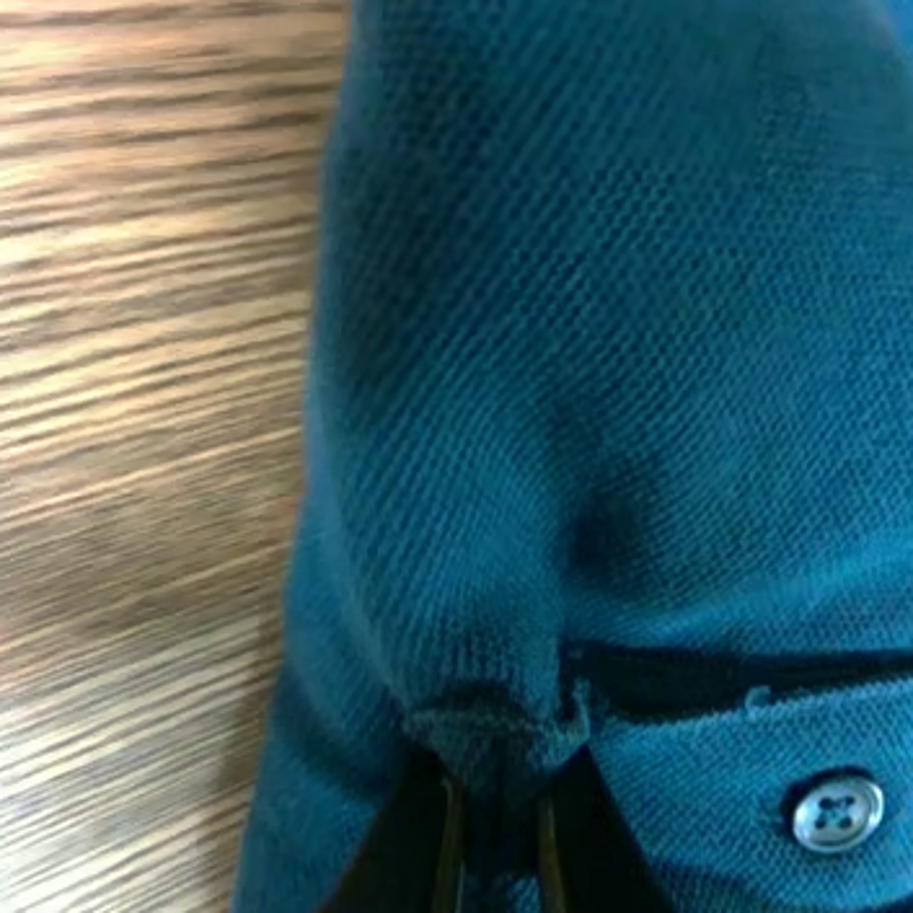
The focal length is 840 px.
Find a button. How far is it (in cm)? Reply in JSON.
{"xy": [836, 813], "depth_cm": 10.0}
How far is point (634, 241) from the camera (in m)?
0.081
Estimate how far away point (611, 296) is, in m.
0.082
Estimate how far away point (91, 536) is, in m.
0.096
